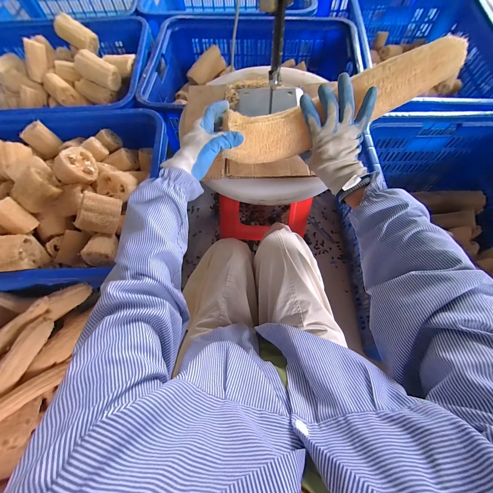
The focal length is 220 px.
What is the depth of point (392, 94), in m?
0.366
